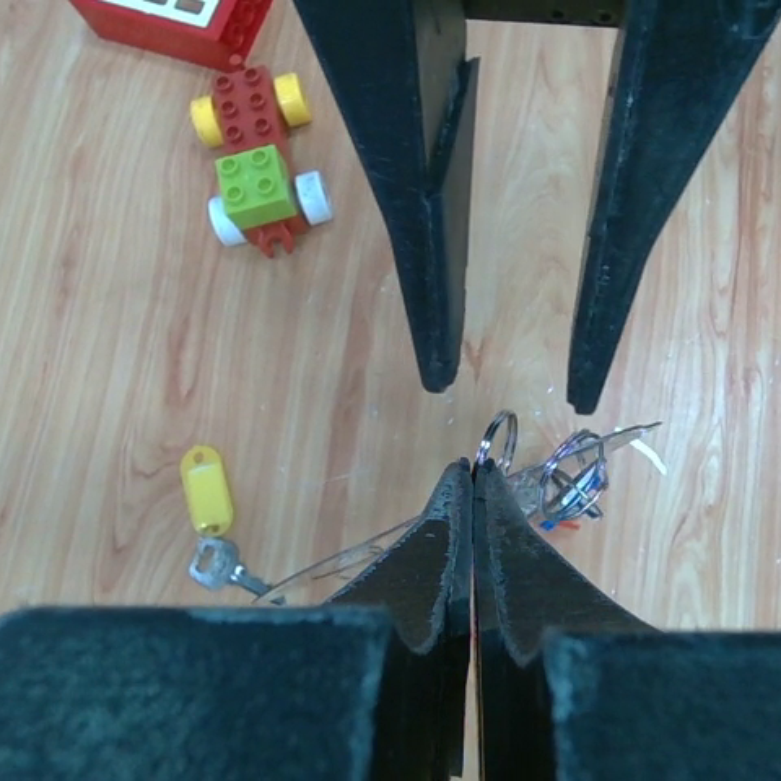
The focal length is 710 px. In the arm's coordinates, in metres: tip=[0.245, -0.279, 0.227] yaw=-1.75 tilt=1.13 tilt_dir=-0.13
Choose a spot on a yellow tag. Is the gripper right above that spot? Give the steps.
Yellow tag: pixel (202, 467)
Going straight down, the gripper lands at: (515, 529)
Gap right in the picture ≈ -0.162 m
Gap up in the picture ≈ 0.030 m
Picture right, in the arm's axes = (cos(yaw), sin(yaw)) = (cos(-1.75), sin(-1.75)) = (-0.178, -0.984)
Picture up, in the arm's axes = (-sin(yaw), cos(yaw)) = (0.984, -0.178)
Move = gap right * picture right + gap up * picture up = -0.162 * (-0.178, -0.984) + 0.030 * (0.984, -0.178) = (0.058, 0.154) m
Target = tip + move = (0.245, -0.279) + (0.058, 0.154) = (0.303, -0.125) m
Length of the move = sqrt(0.058^2 + 0.154^2) = 0.165 m
Lined up (within 0.02 m)? 0.165 >= 0.02, so no
